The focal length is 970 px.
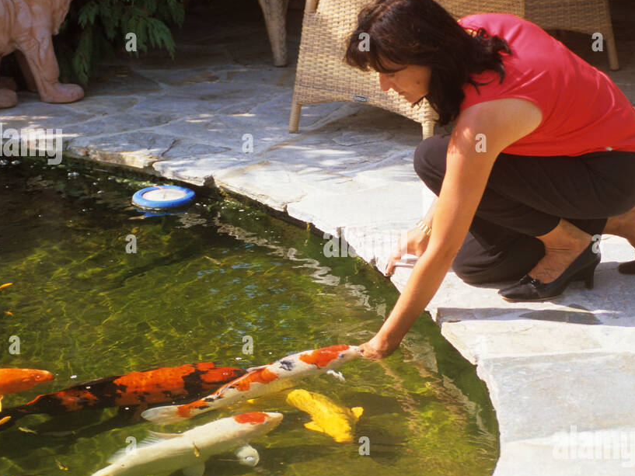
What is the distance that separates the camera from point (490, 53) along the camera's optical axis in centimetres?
284

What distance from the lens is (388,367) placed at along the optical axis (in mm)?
3300

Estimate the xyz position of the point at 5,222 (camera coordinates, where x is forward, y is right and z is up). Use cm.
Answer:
(470, -148, 7)

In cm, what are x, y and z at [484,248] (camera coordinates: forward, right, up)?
(351, 61, -4)

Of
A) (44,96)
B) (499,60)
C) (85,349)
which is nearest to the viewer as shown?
(499,60)

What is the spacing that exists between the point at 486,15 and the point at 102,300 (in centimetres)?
187

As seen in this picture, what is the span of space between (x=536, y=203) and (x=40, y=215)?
2.59 m

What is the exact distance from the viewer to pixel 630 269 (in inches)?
139

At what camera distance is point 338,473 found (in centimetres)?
276

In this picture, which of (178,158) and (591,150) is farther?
(178,158)

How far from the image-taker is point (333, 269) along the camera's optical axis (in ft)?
13.3

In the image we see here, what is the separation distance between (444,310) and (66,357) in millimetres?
1349

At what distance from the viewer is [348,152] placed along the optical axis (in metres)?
5.11

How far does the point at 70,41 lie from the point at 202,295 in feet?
11.2

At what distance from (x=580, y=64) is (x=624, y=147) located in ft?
1.07

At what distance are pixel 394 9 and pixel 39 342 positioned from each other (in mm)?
1826

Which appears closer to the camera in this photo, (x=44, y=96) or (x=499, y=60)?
(x=499, y=60)

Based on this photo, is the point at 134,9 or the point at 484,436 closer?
the point at 484,436

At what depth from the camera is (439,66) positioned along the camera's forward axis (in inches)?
107

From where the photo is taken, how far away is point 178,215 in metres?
4.68

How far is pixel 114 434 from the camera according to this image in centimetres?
300

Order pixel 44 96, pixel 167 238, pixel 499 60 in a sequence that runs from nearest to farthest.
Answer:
pixel 499 60 < pixel 167 238 < pixel 44 96

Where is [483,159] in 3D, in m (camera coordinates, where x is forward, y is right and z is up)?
(2.77, 0.48, 0.23)
